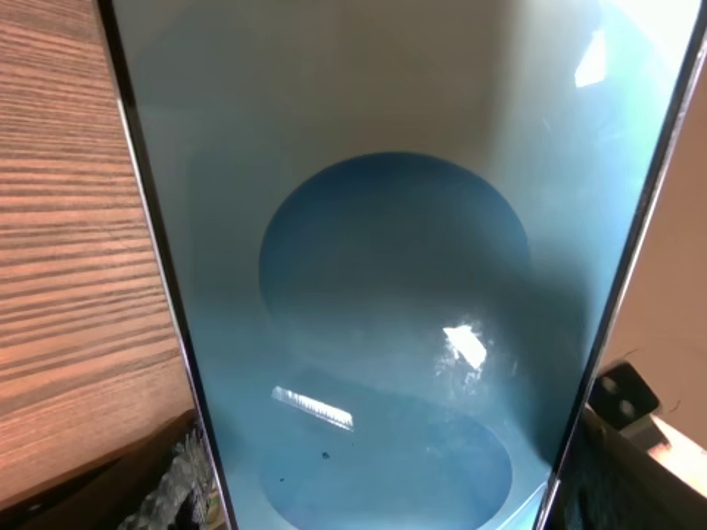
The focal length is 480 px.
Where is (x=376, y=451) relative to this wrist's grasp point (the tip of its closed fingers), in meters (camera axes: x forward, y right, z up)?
(-0.013, -0.002, 0.002)

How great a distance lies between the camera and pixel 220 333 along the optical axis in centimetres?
7.4

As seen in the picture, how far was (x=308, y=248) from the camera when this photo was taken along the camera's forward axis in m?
0.068

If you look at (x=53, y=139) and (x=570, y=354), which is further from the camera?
(x=53, y=139)

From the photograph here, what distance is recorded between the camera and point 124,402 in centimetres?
30.8

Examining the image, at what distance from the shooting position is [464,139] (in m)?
0.061

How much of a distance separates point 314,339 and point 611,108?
0.052 metres

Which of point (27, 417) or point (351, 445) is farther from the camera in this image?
point (27, 417)

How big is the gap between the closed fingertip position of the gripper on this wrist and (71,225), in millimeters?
182

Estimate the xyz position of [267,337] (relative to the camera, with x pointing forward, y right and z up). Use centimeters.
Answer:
(7.4, -1.3, -1.1)

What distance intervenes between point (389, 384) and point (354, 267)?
21mm

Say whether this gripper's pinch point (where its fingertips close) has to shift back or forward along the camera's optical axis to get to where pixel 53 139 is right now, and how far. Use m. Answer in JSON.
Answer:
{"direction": "forward", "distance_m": 0.094}

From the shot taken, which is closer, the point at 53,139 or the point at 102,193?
the point at 53,139

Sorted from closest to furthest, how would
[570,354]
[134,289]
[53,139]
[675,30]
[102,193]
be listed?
1. [675,30]
2. [570,354]
3. [53,139]
4. [102,193]
5. [134,289]

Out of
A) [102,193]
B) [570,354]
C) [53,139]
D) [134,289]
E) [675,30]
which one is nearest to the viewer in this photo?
[675,30]

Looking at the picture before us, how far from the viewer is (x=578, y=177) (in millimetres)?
62

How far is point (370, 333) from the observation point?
0.072m

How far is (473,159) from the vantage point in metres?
0.062

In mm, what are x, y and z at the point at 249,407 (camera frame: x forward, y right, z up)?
(79, -17, -23)

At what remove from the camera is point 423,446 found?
0.081m

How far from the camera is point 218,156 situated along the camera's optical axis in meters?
0.063

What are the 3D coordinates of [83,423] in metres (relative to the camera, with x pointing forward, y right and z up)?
(0.293, -0.160, -0.094)

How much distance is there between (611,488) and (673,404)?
0.871 meters

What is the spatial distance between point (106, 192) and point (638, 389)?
0.339 m

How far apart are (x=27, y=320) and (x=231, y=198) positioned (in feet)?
0.693

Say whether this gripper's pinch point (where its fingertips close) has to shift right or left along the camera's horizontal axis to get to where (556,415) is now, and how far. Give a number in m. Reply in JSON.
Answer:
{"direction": "right", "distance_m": 0.028}
